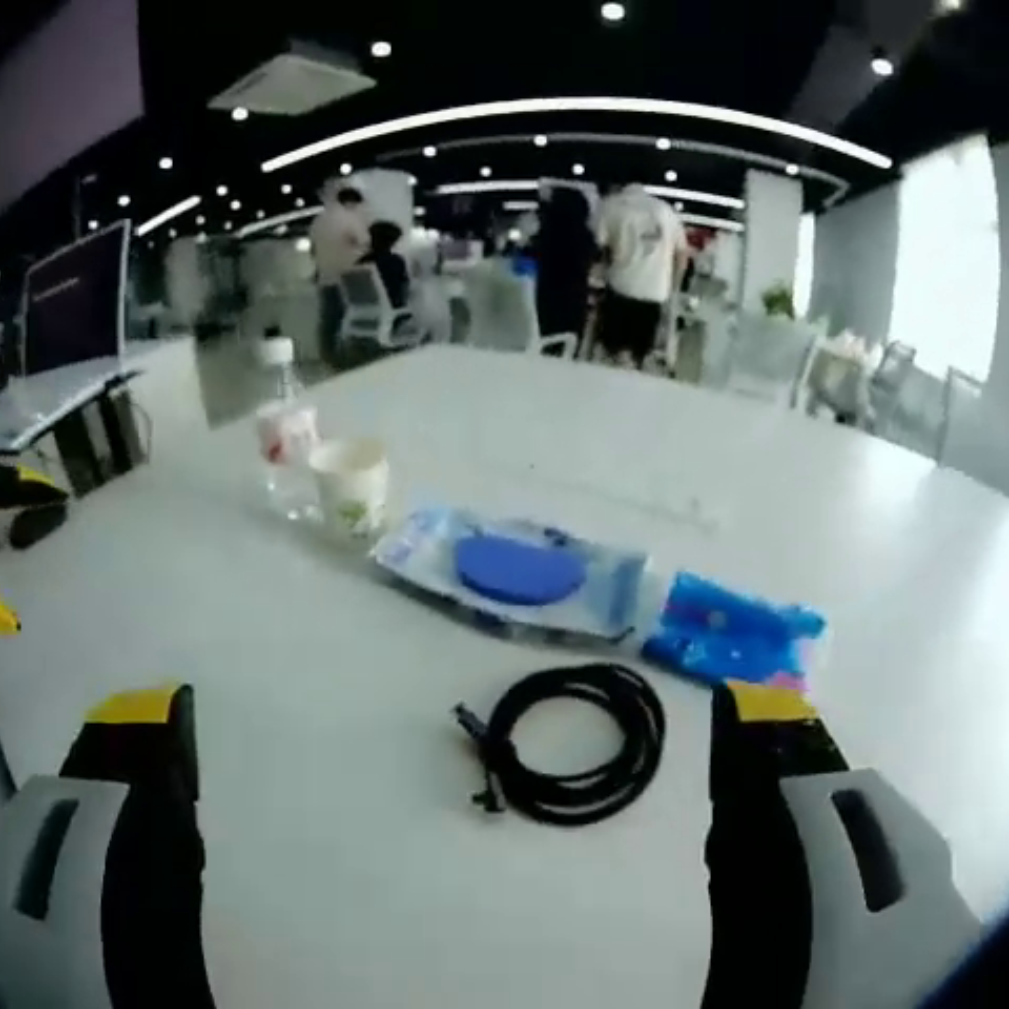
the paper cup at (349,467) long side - 3.5 in
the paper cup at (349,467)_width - 2.2 in
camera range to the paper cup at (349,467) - 15.2 in
